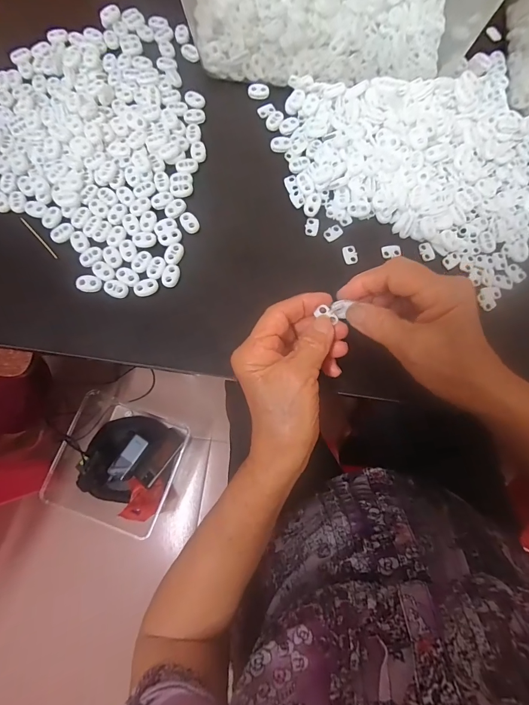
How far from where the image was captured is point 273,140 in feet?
1.17

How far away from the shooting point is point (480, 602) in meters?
0.22

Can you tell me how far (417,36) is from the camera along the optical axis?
0.38 m

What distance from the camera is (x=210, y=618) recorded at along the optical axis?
0.851ft

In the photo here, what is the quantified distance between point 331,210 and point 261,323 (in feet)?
0.56

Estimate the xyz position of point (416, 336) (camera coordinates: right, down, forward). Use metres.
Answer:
(0.098, -0.010, 0.219)

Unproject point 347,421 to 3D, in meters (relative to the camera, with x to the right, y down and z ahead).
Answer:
(0.214, 0.179, 0.861)

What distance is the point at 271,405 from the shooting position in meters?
0.22

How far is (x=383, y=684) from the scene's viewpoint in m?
0.20

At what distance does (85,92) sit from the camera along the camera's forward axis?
0.36 m

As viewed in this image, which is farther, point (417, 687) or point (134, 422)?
point (134, 422)

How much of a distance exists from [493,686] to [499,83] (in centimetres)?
52.3

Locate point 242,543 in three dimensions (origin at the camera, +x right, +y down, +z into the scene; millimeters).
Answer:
(-17, 145, 253)

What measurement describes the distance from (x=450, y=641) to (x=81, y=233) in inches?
16.98

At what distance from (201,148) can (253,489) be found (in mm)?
332

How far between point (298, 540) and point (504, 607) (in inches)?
7.08

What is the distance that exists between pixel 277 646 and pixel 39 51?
0.61 meters

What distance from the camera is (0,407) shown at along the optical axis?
72.1 centimetres

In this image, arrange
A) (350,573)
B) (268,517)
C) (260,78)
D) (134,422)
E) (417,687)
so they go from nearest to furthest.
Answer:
(417,687) → (268,517) → (350,573) → (260,78) → (134,422)

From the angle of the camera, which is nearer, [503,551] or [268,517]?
[268,517]

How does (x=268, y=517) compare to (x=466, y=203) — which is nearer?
(x=268, y=517)

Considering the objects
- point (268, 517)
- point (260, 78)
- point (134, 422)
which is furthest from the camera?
point (134, 422)

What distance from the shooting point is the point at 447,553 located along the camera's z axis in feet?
0.95
